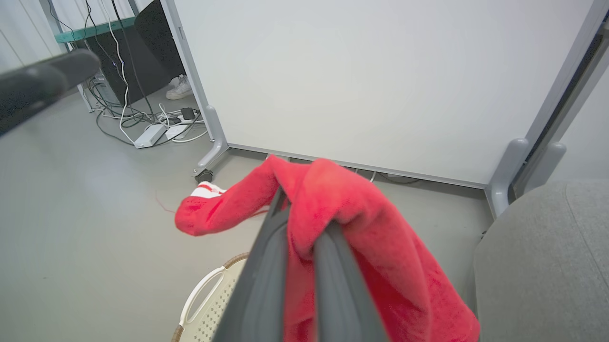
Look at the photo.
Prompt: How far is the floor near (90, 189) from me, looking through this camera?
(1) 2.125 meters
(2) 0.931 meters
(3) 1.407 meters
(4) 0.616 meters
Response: 2

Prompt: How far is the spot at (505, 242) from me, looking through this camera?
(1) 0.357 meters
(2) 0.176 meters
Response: 1

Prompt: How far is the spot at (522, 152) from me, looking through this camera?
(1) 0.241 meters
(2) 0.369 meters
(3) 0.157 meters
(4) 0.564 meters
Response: 4

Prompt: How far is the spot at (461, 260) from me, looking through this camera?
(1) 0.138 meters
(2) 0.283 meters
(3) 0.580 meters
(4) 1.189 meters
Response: 3

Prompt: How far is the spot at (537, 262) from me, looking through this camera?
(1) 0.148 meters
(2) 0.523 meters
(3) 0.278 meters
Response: 3

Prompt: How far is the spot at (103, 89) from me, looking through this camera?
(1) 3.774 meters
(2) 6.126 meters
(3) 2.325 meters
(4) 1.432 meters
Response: 4

